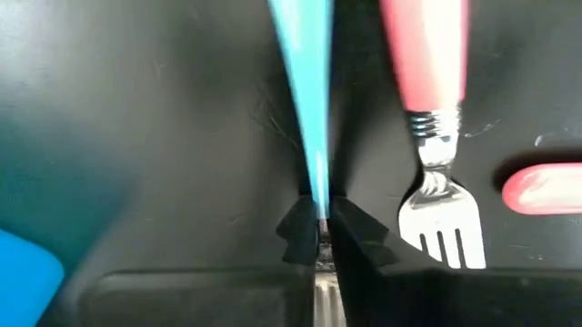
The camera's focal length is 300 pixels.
1. How far back from the lens is the point at (x=421, y=108)?
7.9 cm, roughly.
2. Tell me the distance from the viewpoint to the handle seen at (x=319, y=196).
The depth is 9.8 cm.
3. Please determine how far apart the pink-handled fork seen at (x=427, y=136) and the point at (x=81, y=111) are.
Somewhere around 10.8 cm.
